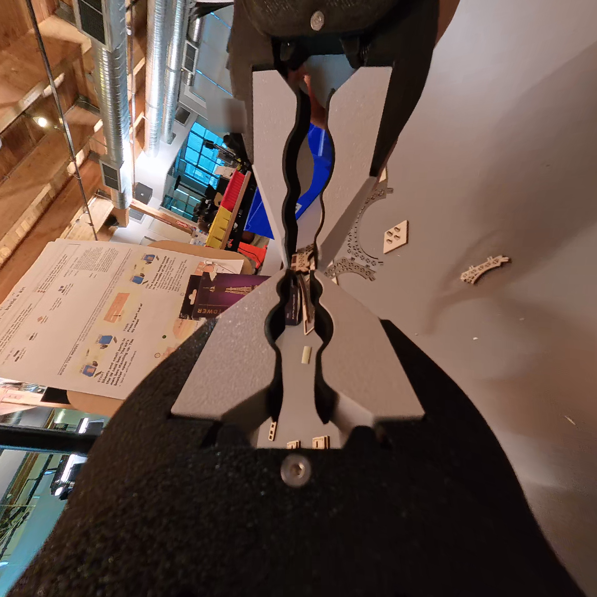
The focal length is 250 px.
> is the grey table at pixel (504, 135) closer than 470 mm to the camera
Yes.
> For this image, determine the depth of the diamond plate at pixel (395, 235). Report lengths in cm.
About 29.3 cm from the camera.
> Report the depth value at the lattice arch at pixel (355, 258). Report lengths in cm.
Around 35.6 cm.
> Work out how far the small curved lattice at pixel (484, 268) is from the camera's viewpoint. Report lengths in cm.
19.3 cm, roughly.
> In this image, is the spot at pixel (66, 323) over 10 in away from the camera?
Yes.
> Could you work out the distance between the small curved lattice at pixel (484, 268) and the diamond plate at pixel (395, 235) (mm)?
It's about 116 mm.
